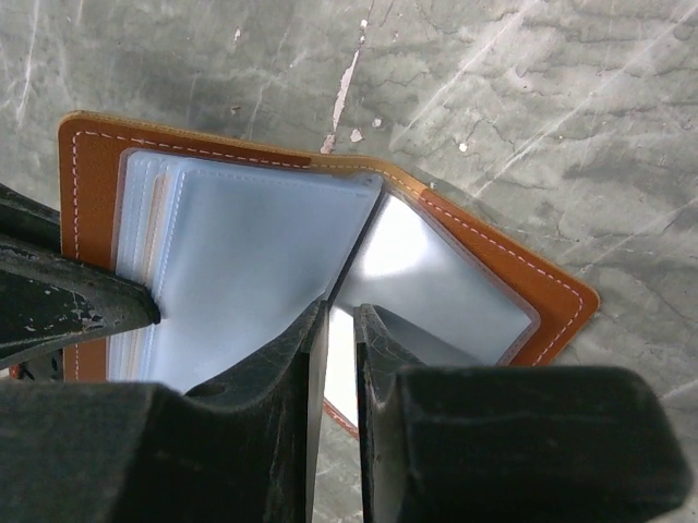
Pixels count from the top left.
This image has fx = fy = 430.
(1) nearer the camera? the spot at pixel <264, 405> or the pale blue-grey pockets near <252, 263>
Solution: the spot at pixel <264, 405>
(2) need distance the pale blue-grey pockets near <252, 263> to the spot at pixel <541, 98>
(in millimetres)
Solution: 100 mm
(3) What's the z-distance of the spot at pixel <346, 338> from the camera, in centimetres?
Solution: 16.5 cm
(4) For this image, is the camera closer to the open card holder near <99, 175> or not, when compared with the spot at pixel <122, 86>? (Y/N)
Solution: Y
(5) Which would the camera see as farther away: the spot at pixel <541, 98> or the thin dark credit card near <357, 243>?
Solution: the thin dark credit card near <357, 243>
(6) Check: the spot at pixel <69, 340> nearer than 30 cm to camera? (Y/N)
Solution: Y
